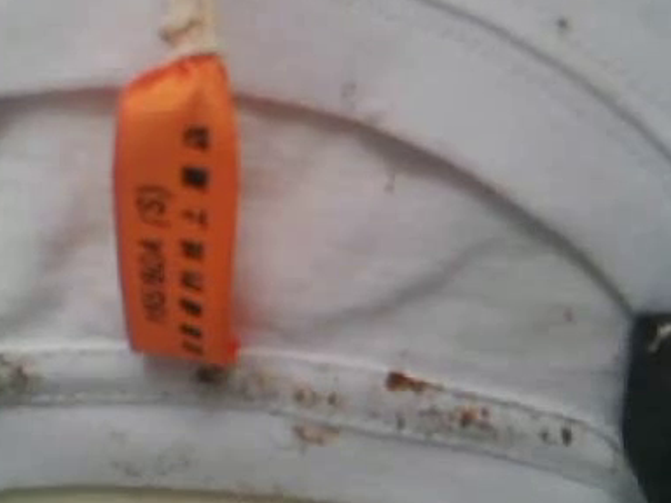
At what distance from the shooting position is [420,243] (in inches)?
4.88

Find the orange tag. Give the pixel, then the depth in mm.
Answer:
[184,212], 108 mm

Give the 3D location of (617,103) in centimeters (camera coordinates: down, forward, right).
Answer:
(-2.0, 11.7, 3.8)

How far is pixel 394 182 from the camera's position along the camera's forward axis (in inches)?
4.76

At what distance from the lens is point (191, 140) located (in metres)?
0.102

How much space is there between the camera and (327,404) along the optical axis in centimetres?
13.2

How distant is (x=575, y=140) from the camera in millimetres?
118

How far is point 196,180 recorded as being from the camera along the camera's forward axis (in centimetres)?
10.5

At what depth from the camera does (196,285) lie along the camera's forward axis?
4.47 inches

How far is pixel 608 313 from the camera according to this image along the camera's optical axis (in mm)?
130

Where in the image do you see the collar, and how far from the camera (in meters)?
[458, 56], 0.113 meters

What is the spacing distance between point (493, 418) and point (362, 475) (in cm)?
2.2

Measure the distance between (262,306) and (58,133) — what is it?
0.038 meters

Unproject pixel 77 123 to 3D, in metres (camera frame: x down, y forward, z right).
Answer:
(-0.017, 0.113, -0.035)

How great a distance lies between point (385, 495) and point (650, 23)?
0.079 metres

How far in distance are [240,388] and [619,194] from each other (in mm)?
61
